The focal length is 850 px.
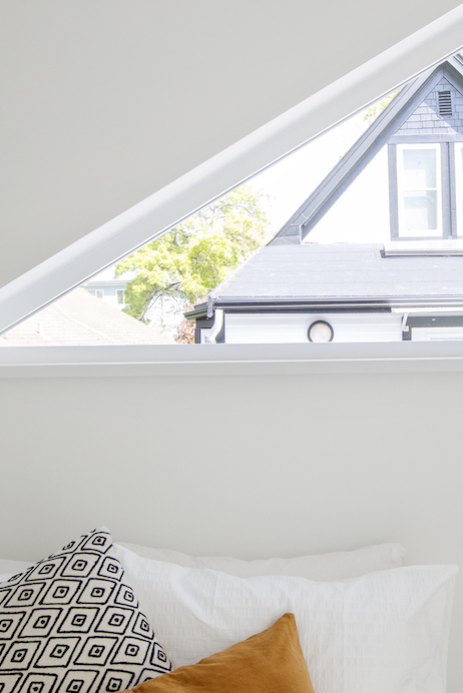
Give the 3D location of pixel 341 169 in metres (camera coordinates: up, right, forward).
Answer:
(0.42, 0.26, 1.99)

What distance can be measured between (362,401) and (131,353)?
57 cm

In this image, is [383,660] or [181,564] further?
[181,564]

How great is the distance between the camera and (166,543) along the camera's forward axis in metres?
2.00

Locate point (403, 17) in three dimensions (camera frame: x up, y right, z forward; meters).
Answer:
(0.72, 0.37, 1.79)

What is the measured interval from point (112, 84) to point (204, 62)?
0.70ft

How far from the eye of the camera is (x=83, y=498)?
6.65 ft

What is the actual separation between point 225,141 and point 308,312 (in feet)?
1.47

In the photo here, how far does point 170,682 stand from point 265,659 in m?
0.16

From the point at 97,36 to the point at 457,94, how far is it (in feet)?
2.74

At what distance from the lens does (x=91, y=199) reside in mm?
1939

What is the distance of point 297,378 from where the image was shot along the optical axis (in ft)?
6.28

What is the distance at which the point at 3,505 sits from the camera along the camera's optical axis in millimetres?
2067

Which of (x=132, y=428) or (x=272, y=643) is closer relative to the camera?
(x=272, y=643)

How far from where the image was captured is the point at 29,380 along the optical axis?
6.65 ft

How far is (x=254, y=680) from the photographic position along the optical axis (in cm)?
145

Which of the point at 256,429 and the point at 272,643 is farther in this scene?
the point at 256,429

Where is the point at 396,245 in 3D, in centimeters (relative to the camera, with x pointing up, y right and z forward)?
(24, 39, 198)

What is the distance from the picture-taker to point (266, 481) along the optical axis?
195 centimetres

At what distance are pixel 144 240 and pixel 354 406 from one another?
0.64 meters

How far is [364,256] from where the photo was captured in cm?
200
